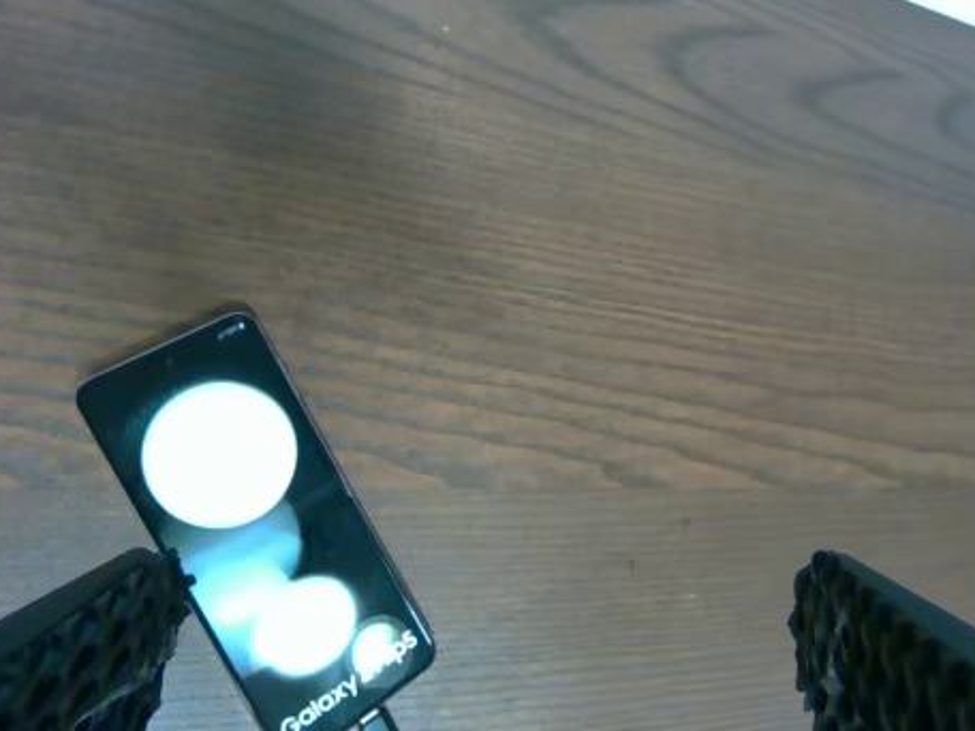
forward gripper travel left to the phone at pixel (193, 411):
6.1 in
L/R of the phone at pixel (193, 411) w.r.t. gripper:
left
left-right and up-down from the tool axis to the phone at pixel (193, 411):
left by 4.4 in / down by 2.6 in
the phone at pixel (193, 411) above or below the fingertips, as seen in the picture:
above
